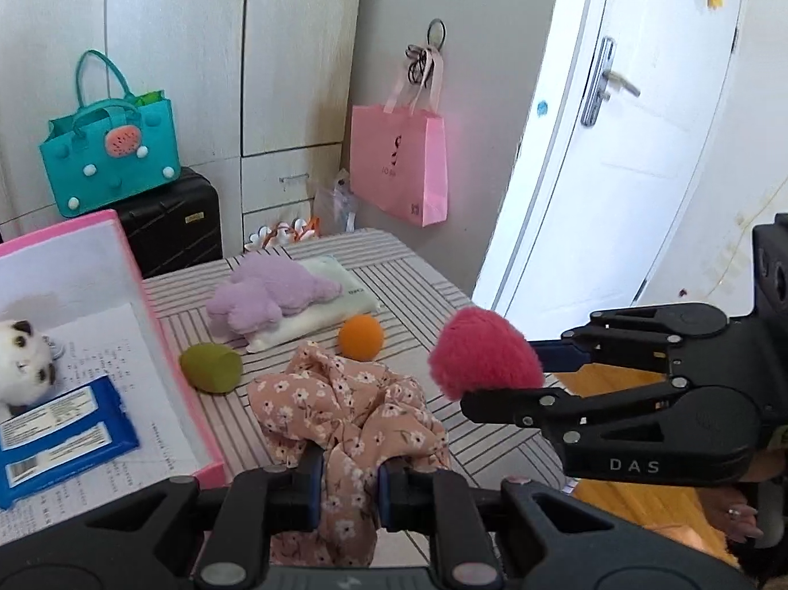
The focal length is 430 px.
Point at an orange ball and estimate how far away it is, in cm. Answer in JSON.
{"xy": [361, 337], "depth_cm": 36.5}
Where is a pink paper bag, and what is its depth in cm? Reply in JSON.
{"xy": [396, 143], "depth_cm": 93.6}
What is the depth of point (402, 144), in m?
0.91
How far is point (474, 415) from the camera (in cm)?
20.5
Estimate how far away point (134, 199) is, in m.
0.82
